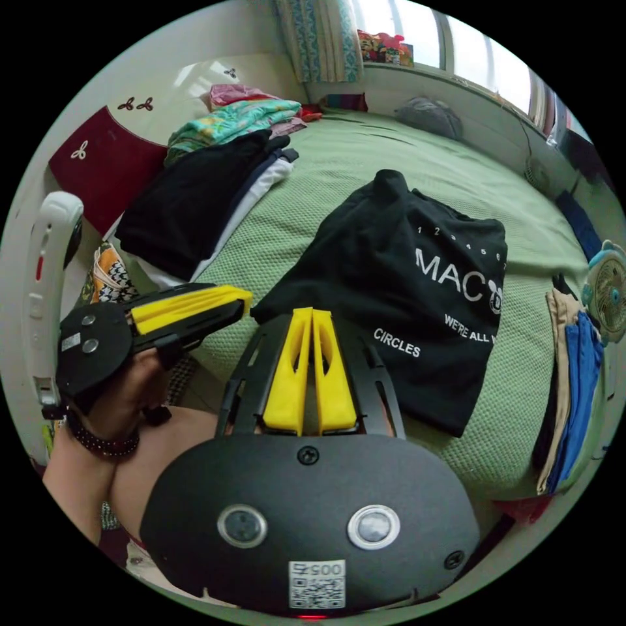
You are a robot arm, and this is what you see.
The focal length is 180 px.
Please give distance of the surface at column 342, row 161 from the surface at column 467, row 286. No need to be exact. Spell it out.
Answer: Forty-one centimetres.
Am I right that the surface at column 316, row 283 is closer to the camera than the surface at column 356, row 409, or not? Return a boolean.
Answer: False
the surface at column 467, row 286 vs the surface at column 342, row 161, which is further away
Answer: The surface at column 342, row 161.
